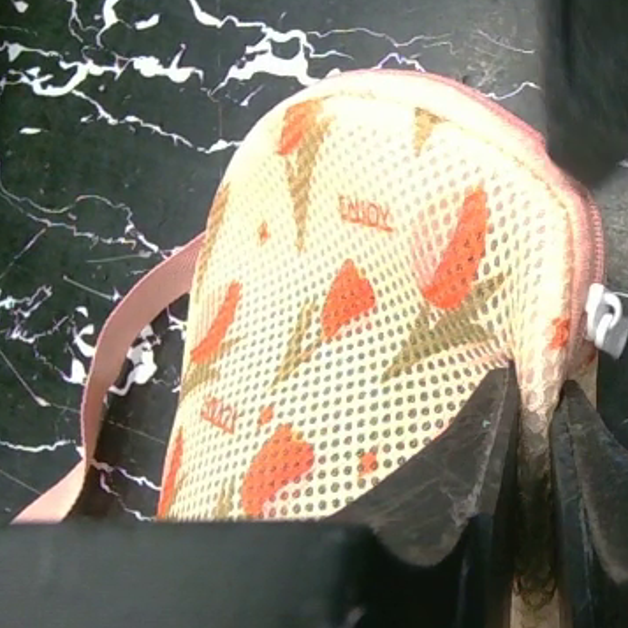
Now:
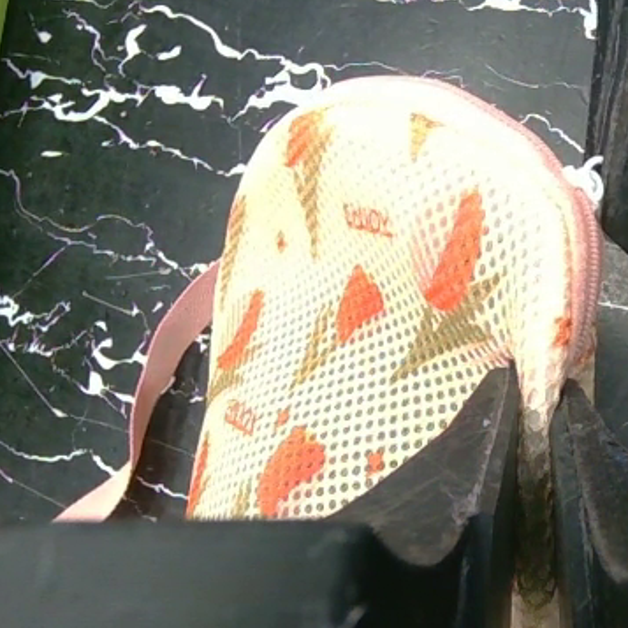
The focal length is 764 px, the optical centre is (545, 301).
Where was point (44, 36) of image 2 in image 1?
[21, 5]
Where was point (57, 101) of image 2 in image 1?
[34, 74]
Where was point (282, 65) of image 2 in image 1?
[263, 33]
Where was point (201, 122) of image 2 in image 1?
[180, 95]
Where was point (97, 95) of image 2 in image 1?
[75, 68]
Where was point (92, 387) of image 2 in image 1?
[74, 376]
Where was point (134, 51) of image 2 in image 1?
[112, 20]
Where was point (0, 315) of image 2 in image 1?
out of view
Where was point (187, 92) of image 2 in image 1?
[166, 63]
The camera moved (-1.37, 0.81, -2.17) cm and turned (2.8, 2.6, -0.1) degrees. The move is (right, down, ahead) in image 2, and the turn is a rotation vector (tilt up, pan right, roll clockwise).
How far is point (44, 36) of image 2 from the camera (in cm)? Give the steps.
Match in image 1: (21, 5)
Lens distortion: too large to triangulate
Estimated depth ~ 34.6 cm
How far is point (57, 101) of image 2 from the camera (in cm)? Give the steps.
Match in image 1: (34, 74)
Lens distortion: too large to triangulate
Estimated depth ~ 33.9 cm
